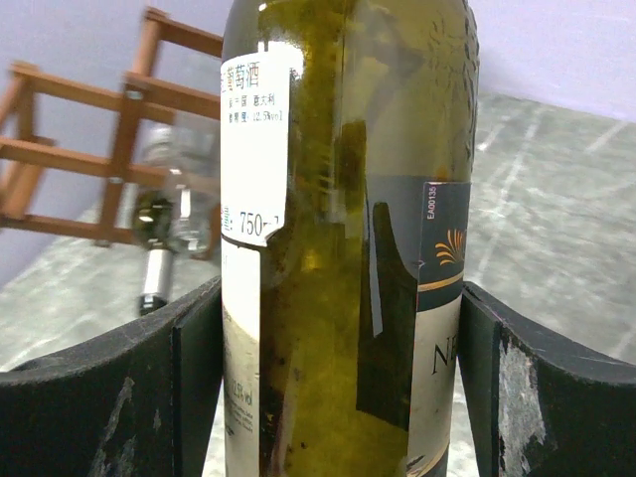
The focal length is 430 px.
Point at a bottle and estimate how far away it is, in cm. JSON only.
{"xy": [351, 74], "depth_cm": 9.5}
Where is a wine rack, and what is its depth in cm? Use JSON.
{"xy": [152, 98], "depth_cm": 35.7}
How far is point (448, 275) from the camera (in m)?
0.11
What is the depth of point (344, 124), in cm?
9.6
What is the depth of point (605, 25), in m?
0.42
